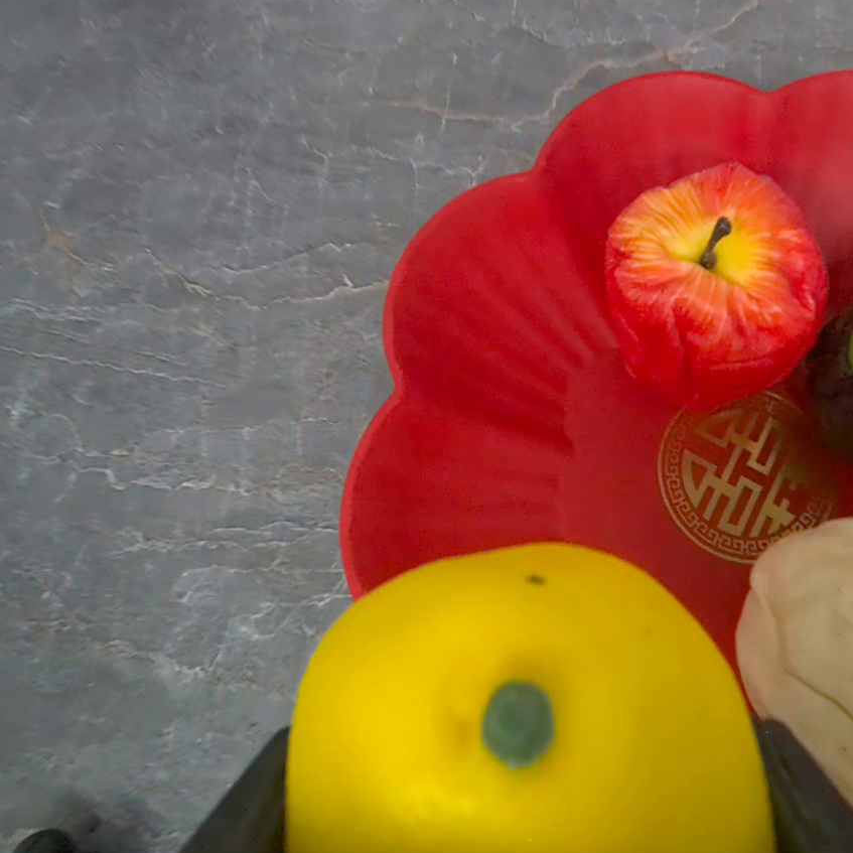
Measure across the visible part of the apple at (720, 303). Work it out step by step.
Physical size ≈ 6.6 cm
Edges: (679, 178), (750, 394)
Size in the image = √((750 − 679)² + (394 − 178)²) = 227 px
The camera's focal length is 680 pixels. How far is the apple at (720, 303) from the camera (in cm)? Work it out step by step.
Distance = focal length × physical size / size in the image = 680 × 6.6 / 227 = 19.8 cm
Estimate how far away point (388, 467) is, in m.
0.209
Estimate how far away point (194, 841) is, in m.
0.070
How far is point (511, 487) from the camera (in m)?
0.234
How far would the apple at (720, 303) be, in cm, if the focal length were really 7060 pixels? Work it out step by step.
Distance = focal length × physical size / size in the image = 7060 × 6.6 / 227 = 205.3 cm
